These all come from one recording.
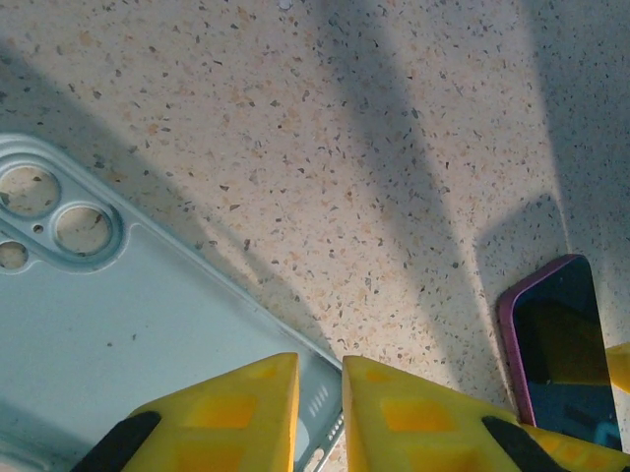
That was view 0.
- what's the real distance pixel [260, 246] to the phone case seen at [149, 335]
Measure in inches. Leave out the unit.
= 1.9
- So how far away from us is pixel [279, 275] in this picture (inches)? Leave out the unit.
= 5.7
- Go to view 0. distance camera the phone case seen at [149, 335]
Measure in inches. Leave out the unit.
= 4.9
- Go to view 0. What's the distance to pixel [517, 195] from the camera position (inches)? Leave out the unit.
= 8.1
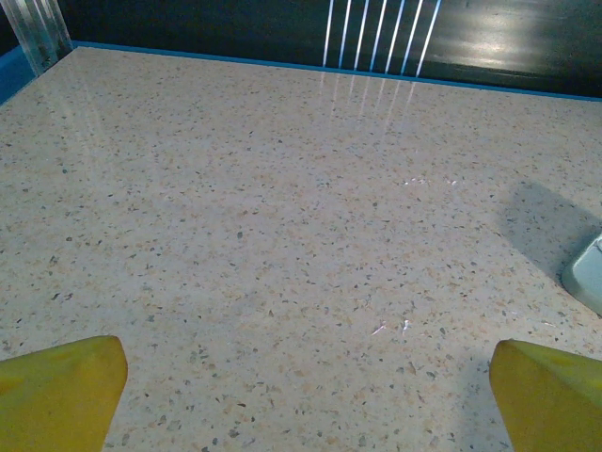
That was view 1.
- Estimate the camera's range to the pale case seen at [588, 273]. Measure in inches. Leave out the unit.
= 8.7
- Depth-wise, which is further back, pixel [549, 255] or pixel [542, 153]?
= pixel [542, 153]
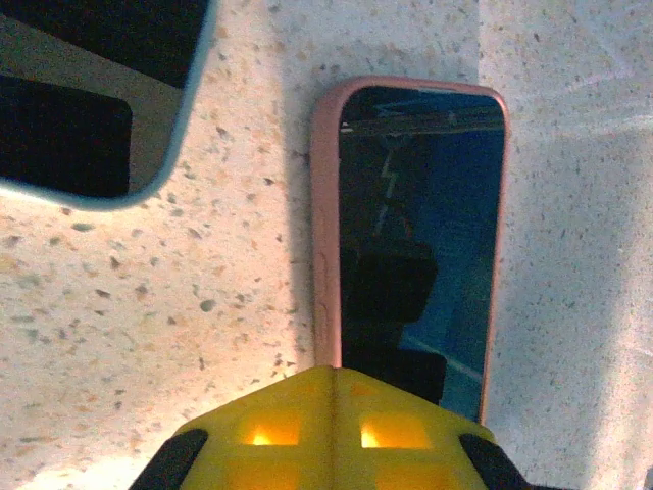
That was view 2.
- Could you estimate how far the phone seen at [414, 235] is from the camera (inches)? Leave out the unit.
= 4.9
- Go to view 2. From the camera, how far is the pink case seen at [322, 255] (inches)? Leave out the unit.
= 4.1
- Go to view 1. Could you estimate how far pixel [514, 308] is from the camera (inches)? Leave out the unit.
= 8.0
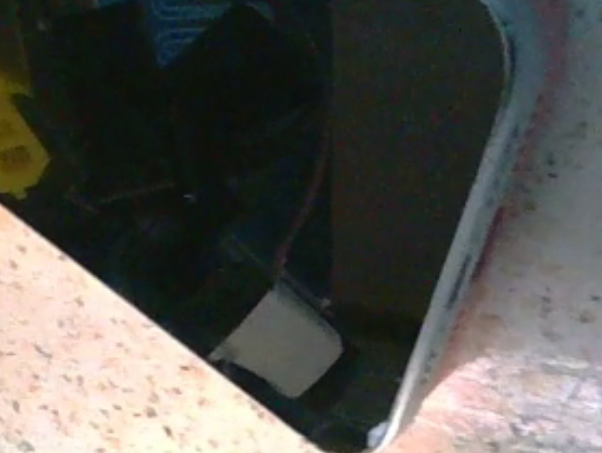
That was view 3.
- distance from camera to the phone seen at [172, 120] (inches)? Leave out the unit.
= 5.2
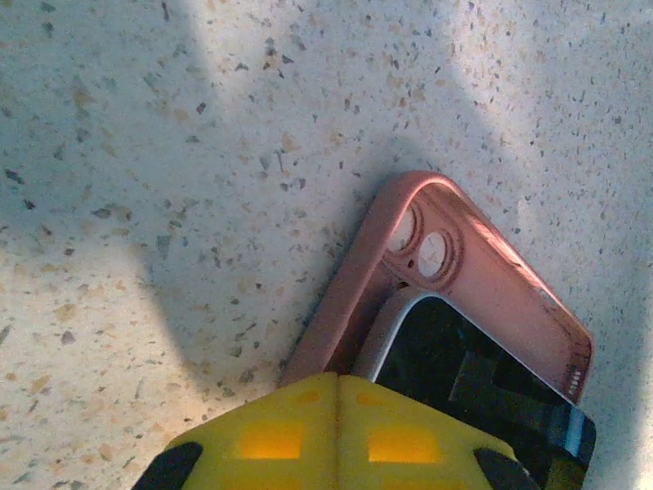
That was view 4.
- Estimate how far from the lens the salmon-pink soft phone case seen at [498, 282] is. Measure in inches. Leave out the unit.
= 6.0
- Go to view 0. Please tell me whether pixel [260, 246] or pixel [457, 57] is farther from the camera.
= pixel [457, 57]
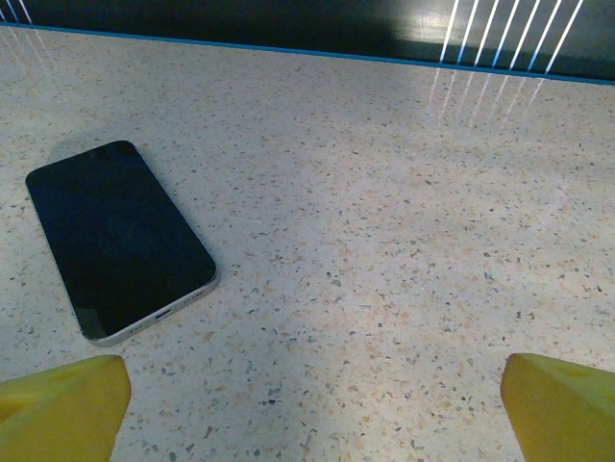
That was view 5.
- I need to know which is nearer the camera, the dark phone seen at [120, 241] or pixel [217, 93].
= dark phone seen at [120, 241]
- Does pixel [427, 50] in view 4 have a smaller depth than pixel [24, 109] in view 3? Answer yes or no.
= Yes.
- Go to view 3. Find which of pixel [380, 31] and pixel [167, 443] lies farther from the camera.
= pixel [167, 443]
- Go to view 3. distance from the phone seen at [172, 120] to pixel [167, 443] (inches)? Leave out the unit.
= 3.2
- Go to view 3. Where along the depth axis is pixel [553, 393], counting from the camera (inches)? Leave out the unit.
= 4.8
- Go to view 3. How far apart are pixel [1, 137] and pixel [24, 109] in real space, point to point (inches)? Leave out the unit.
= 0.4
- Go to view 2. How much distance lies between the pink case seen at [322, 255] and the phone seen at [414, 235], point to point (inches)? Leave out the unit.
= 1.4
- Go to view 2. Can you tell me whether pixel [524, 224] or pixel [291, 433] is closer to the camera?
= pixel [291, 433]
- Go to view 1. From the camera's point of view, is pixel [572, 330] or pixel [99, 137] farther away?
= pixel [99, 137]
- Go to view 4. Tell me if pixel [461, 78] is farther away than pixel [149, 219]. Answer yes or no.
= Yes.
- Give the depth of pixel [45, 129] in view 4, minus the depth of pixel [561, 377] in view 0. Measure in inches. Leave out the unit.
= -5.7
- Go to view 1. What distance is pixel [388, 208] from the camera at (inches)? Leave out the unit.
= 10.0
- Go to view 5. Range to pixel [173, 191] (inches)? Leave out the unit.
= 9.9
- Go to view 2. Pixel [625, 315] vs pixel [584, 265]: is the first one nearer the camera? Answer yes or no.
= No.
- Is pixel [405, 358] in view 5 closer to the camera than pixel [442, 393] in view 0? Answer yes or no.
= No.
